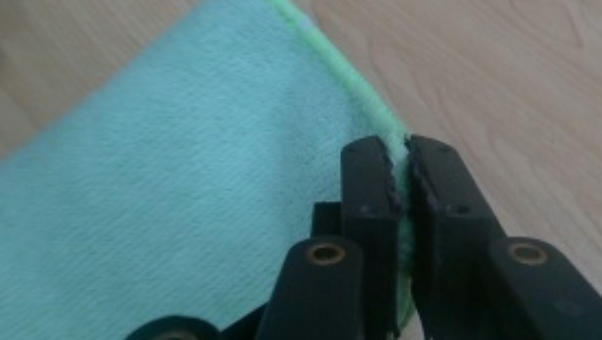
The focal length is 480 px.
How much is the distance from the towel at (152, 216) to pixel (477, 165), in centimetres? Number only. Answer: 9.6
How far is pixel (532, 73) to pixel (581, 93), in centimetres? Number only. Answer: 1.7
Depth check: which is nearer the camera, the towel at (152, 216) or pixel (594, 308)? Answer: pixel (594, 308)
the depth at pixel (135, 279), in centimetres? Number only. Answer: 12.2
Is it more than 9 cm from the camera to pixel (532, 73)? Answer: Yes.
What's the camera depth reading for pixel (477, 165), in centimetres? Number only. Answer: 14.5
